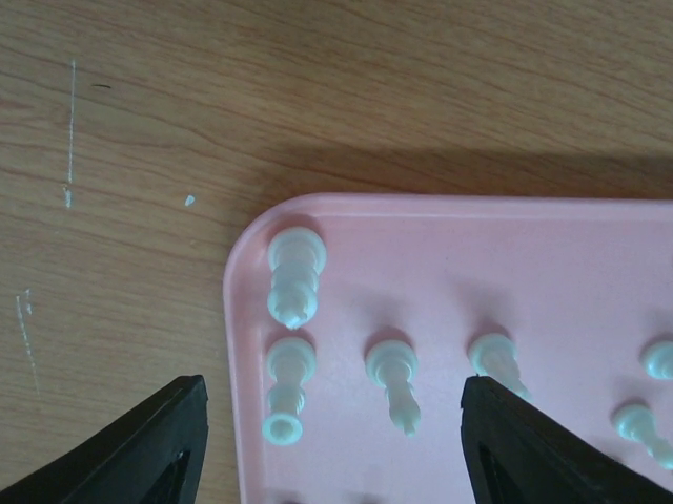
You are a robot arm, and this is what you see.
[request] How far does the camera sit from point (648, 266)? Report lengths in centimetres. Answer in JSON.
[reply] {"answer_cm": 14.7}
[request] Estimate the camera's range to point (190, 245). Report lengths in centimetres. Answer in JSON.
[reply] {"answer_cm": 14.3}
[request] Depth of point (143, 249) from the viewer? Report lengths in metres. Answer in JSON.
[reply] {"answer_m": 0.143}
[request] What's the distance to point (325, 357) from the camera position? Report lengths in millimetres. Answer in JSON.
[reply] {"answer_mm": 157}
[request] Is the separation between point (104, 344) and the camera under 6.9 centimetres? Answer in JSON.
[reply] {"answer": false}
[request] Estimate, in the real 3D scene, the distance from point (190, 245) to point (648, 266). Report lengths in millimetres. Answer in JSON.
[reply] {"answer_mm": 164}
